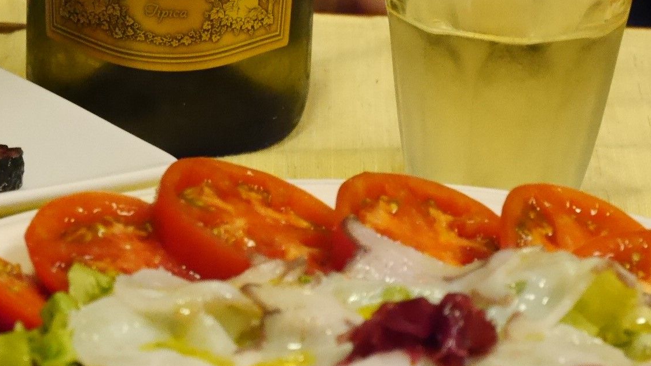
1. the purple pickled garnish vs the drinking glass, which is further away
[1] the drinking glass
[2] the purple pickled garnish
1
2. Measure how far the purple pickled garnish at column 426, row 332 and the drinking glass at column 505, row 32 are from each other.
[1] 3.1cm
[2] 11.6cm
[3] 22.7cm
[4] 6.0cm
3
